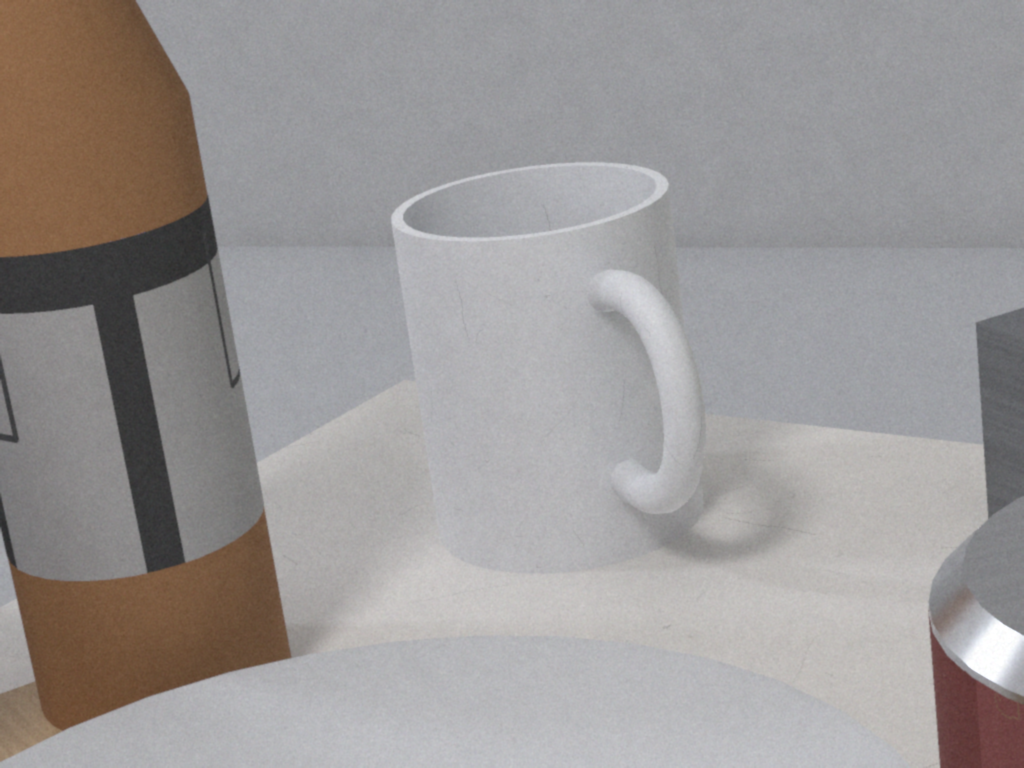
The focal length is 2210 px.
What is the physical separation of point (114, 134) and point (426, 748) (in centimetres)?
14.3

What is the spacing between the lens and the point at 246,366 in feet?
10.781

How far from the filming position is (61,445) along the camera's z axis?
477 mm

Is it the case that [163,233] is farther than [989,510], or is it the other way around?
[989,510]

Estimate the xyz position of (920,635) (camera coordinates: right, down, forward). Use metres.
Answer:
(0.092, 0.057, 0.500)

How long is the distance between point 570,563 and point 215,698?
11.5cm

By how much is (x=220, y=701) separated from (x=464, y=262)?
0.412 feet

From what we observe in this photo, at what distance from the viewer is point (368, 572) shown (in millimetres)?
574

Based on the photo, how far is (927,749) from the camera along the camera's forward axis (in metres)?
0.452

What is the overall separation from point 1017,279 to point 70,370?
2.854m

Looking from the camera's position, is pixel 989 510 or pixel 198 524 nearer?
pixel 198 524

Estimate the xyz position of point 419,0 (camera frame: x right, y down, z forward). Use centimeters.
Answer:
(-15.1, -62.8, 362.1)

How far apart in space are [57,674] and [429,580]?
0.342 ft

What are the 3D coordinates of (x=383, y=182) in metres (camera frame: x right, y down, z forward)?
(-0.219, -0.344, 3.774)

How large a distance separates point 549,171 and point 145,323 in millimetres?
156

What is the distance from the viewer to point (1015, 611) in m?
0.235

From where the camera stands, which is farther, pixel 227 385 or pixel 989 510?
pixel 989 510

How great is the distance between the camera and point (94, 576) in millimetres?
487

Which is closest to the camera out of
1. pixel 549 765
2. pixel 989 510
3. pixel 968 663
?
pixel 968 663

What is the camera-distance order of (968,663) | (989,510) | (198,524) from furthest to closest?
(989,510) > (198,524) > (968,663)

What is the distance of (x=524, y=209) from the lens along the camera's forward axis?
1.958ft

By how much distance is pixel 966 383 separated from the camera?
9.280 feet

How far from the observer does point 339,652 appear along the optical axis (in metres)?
0.486
